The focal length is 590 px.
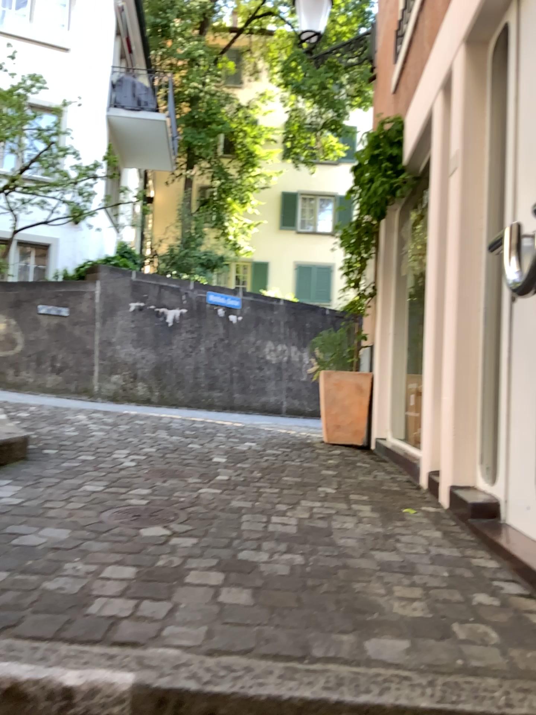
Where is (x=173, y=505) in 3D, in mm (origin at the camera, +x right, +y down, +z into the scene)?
(-367, 573, 2254)

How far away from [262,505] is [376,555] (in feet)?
2.18

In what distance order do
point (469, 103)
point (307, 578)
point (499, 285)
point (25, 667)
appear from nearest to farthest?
point (25, 667) < point (307, 578) < point (499, 285) < point (469, 103)

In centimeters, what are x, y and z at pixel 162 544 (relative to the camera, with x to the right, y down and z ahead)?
(-32, 57, 177)

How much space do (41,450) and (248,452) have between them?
47.6 inches

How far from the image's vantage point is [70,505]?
7.11 ft

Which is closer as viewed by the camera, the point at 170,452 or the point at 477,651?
the point at 477,651

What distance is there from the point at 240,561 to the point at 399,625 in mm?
519

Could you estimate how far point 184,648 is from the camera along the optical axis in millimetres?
1156

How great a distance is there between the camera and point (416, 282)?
4.91 metres

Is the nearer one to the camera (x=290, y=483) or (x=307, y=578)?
(x=307, y=578)

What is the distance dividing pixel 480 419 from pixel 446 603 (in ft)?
3.81

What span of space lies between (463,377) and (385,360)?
2387mm

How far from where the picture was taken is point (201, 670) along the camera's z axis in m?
1.08

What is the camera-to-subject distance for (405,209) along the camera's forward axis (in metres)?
4.77

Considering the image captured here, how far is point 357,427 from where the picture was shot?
16.3ft

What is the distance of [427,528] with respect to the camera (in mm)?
2143

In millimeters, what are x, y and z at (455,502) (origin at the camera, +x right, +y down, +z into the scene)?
(758, 601, 2406)

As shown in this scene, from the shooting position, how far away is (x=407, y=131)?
12.4 feet

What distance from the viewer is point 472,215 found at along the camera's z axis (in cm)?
257

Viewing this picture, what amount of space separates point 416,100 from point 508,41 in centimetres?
139

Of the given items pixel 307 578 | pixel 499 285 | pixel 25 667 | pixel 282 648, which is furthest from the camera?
pixel 499 285

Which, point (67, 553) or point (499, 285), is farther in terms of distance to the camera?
point (499, 285)
